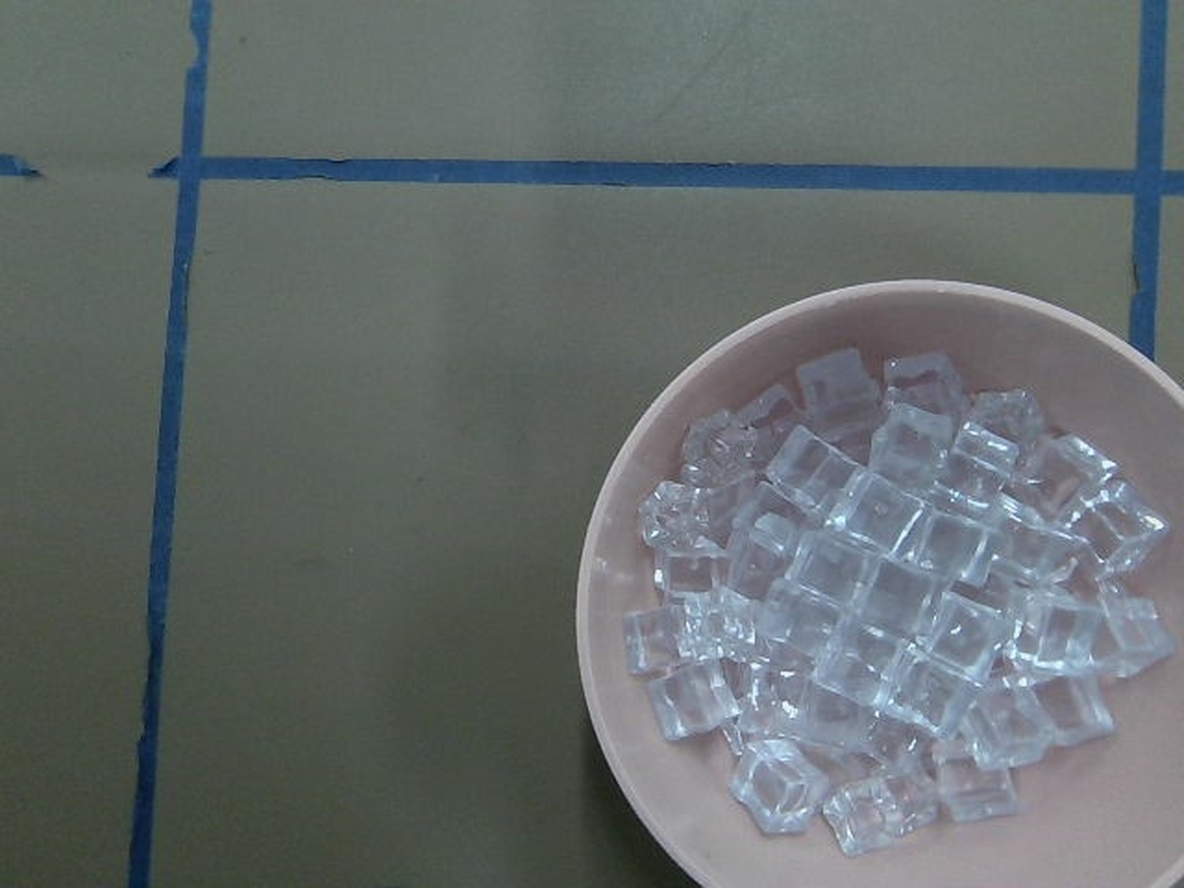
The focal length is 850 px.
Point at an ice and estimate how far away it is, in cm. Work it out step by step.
Position in the image: (774, 785)
Edges: (744, 753), (809, 819)
Size in pixels = √((809 − 744)² + (819 − 753)²) = 93 px
Actual size ≈ 3.0 cm
Depth = focal length × actual size / size in pixels = 850 × 3.0 / 93 = 27.4 cm
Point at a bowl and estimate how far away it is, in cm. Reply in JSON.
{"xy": [1099, 822], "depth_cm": 27.2}
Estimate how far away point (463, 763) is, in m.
0.362
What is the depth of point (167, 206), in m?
0.383
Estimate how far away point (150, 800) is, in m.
0.377
